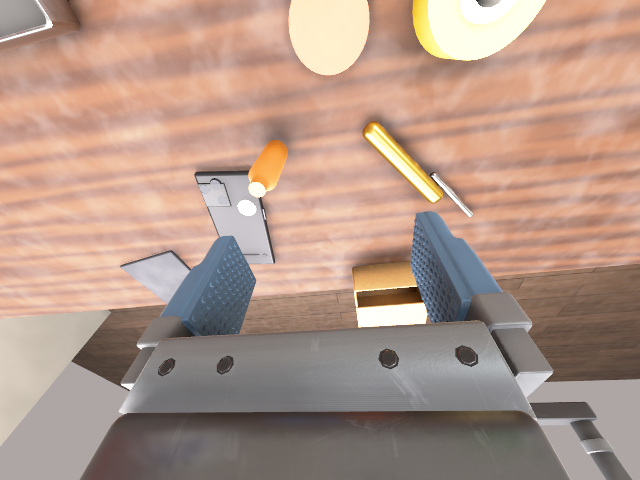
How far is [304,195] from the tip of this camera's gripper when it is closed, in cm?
17.9

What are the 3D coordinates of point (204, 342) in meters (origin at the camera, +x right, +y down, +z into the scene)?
(-0.035, 0.031, 0.069)

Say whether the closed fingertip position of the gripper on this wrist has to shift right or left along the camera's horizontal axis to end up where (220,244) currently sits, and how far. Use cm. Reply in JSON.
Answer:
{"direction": "left", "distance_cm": 5.4}

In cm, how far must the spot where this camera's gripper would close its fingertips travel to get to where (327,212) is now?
18.6

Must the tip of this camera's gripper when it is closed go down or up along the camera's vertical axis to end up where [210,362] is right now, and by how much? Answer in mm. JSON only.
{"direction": "down", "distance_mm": 28}

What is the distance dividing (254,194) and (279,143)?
3.39 inches

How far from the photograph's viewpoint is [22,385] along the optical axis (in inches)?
52.84

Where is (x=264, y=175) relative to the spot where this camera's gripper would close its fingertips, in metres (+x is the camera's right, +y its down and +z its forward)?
(-0.050, -0.061, 0.067)

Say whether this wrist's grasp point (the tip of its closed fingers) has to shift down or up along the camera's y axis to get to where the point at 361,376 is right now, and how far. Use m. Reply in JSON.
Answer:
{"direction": "down", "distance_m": 0.026}

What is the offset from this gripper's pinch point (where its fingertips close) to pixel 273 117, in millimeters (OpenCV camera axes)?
(-51, -133, 109)

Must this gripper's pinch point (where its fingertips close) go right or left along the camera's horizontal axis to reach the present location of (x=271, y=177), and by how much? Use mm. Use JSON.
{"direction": "left", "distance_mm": 45}

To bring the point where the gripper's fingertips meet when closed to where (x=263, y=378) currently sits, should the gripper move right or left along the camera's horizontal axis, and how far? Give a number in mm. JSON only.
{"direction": "left", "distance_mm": 17}

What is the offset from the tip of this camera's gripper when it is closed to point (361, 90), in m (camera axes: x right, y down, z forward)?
(0.037, -0.150, 0.092)

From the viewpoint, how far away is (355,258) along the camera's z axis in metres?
0.365

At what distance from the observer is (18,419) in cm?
131.2

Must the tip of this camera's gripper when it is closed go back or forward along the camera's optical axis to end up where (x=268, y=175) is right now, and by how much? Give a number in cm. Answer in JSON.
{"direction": "forward", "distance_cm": 6.9}

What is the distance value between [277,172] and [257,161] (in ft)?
0.065

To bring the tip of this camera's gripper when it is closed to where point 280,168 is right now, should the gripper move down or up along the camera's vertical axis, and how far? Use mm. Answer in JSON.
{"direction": "up", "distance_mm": 75}

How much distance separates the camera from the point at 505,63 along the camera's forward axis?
207 mm
